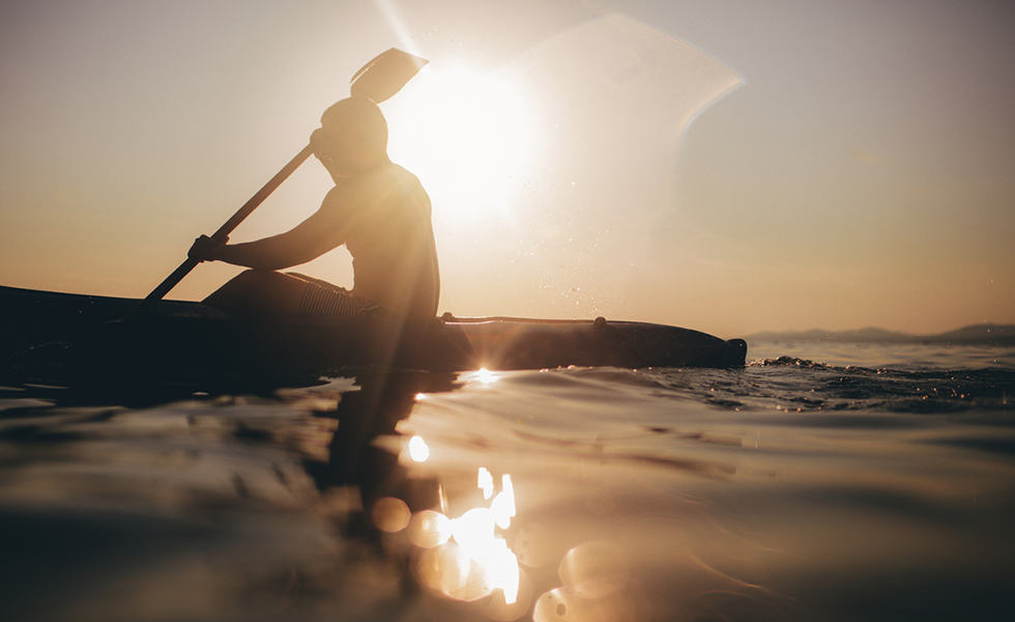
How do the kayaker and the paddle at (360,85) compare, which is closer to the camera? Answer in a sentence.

The kayaker is nearer the lens.

